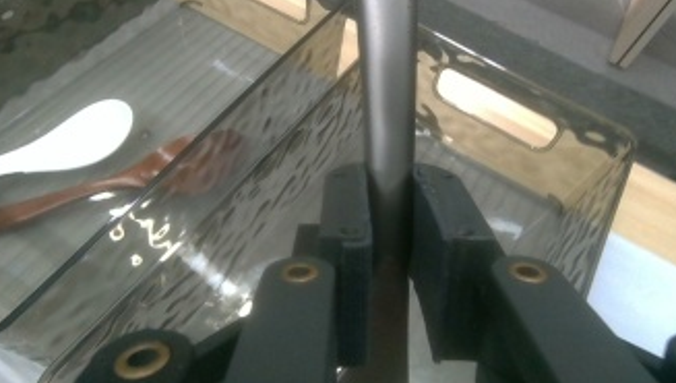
What's the depth of pixel (633, 150) in this frame in centimeters? No need to be exact. Number only.
24
Say whether the handle @ (383, 44) is located less than 10 cm from the camera that shot this.
Yes.
distance from camera to pixel (366, 40) in centimeters? No need to be exact. Number only.
8
Checking: how far is pixel (623, 36) from my camera right now in centimeters? No need to be exact. Number only.
148
So how far away from us is pixel (505, 216) in this picture in centimeters? No need to be exact. Number only.
30
